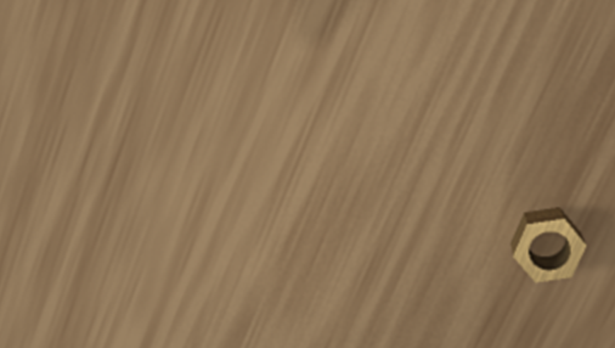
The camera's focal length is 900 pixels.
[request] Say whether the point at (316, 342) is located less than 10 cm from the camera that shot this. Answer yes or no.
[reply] no
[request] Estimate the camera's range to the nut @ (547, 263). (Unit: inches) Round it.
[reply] 9 in
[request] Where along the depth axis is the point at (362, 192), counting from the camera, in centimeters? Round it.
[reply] 23 cm
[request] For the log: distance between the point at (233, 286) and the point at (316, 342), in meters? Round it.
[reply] 0.03 m
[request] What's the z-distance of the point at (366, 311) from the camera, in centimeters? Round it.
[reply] 24 cm
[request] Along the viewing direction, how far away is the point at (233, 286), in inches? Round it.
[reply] 10 in
